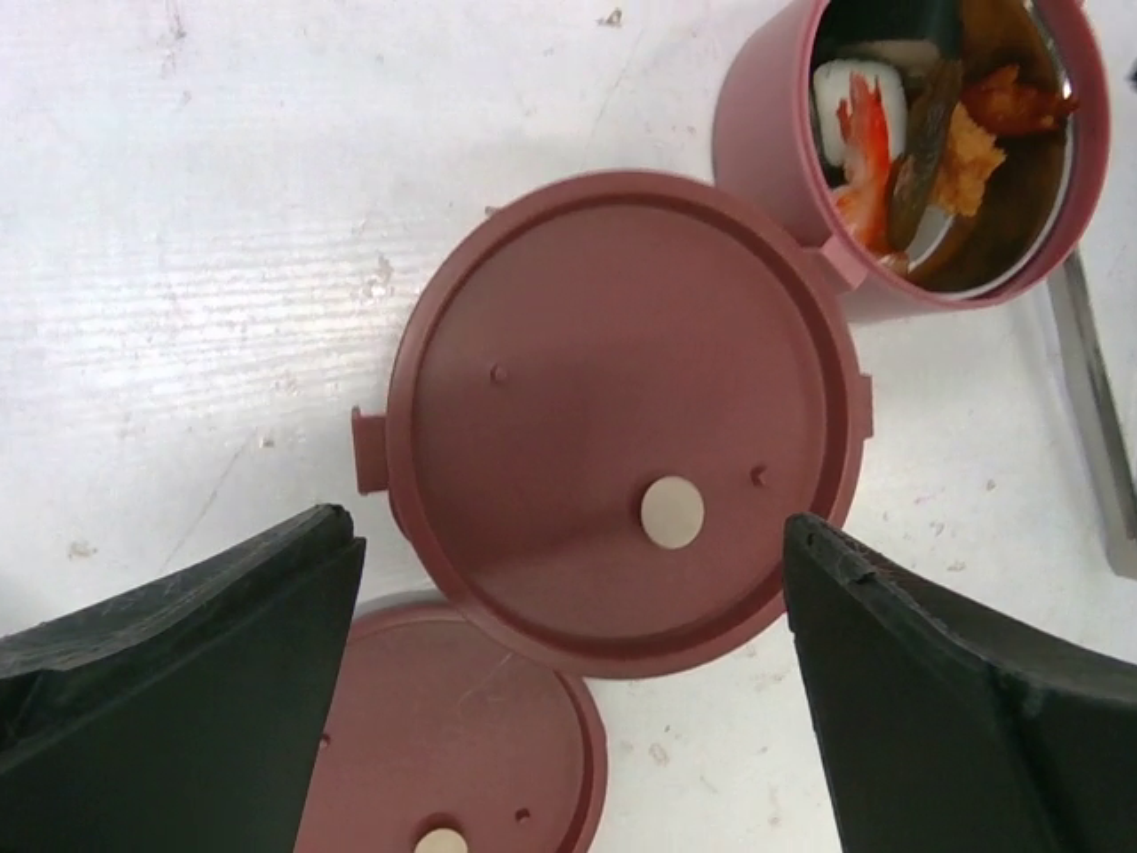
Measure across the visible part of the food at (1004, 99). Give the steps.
Actual size ≈ 3.9 cm
Edges: (975, 84), (1058, 129)
Size in the image = sqrt((1058 - 975)^2 + (129 - 84)^2) = 94 px
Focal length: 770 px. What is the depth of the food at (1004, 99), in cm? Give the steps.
Depth = focal length * actual size / size in the image = 770 * 3.9 / 94 = 31.9 cm
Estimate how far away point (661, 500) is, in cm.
22.6
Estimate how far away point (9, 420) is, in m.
0.26
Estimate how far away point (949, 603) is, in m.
0.10
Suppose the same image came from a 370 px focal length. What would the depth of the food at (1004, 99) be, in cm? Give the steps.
Depth = focal length * actual size / size in the image = 370 * 3.9 / 94 = 15.4 cm
